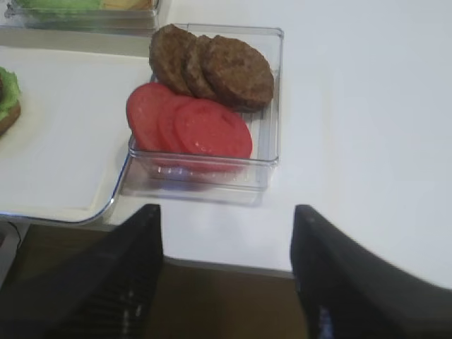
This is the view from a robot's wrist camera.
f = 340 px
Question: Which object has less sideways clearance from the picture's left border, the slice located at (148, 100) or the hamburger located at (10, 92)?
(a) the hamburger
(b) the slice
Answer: (a) the hamburger

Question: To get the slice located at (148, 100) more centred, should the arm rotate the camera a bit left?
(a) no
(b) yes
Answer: (b) yes

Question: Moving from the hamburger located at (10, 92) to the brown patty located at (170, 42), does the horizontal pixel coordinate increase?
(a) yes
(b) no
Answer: (a) yes

